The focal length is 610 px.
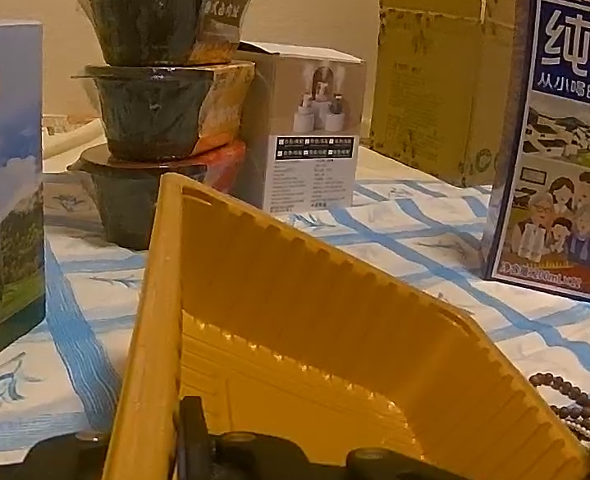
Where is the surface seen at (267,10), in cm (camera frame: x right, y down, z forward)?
(-4.6, -49.8, 126.5)

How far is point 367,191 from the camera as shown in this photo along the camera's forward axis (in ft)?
2.813

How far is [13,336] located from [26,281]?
37 millimetres

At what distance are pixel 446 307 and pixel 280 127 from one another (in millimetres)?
375

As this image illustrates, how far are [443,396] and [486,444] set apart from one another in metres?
0.046

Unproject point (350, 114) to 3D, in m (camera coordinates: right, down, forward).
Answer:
(0.068, -0.147, 0.711)

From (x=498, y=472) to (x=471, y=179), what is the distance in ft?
2.582

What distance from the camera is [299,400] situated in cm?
29.6

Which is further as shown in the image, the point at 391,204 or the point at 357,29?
the point at 357,29

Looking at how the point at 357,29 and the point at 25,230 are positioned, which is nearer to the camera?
the point at 25,230

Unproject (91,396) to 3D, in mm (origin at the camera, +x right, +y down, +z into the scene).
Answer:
(-114, 90, 325)

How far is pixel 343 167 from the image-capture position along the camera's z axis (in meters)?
0.730

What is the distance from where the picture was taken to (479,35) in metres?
0.910

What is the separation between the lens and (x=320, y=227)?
66.8cm

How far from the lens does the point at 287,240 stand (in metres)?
0.320

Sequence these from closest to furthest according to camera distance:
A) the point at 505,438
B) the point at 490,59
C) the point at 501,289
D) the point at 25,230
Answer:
the point at 505,438 → the point at 25,230 → the point at 501,289 → the point at 490,59

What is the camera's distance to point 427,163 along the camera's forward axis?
1.053 m

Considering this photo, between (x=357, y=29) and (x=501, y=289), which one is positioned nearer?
(x=501, y=289)

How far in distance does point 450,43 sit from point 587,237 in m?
0.516

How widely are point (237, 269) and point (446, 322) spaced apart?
12.0 cm

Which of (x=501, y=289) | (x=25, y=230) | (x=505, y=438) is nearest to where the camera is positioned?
(x=505, y=438)

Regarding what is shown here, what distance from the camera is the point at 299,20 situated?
1308 mm

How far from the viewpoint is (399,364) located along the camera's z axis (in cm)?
33.9
